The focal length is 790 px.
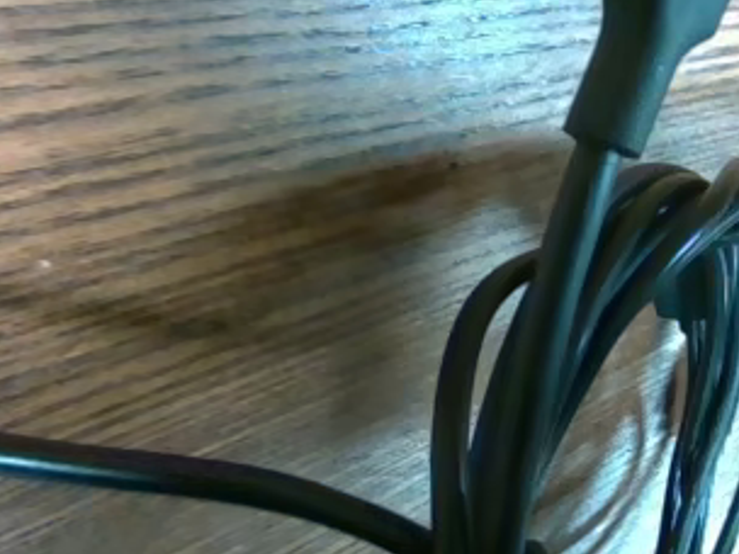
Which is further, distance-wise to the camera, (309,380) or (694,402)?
(694,402)

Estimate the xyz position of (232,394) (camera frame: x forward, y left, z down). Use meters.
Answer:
(0.111, 0.018, 0.016)

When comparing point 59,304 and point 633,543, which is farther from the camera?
point 633,543

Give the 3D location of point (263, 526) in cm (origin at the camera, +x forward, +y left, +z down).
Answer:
(12.1, 1.5, 3.8)

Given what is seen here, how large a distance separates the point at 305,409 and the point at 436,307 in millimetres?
27

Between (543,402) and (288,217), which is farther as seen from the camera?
(288,217)

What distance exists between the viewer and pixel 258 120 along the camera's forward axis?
10.2 centimetres

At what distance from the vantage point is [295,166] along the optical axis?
106 mm

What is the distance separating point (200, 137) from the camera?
0.322ft

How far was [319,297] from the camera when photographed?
0.376 ft

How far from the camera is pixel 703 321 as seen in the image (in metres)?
0.144

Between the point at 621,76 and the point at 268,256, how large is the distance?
53 mm

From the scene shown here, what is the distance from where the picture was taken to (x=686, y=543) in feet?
0.517

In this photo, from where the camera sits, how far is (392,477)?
13.3 centimetres

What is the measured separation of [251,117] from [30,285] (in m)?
0.032

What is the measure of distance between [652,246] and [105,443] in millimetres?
74

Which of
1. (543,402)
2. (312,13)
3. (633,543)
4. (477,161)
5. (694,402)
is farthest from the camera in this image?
(633,543)

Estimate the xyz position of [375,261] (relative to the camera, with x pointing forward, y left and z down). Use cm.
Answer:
(11.8, -0.1, -0.2)

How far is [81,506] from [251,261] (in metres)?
0.037

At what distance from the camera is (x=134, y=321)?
0.330ft

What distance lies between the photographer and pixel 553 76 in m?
0.127

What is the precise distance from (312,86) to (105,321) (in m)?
0.039

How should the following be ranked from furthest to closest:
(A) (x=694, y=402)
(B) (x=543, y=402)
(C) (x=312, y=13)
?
(A) (x=694, y=402), (C) (x=312, y=13), (B) (x=543, y=402)
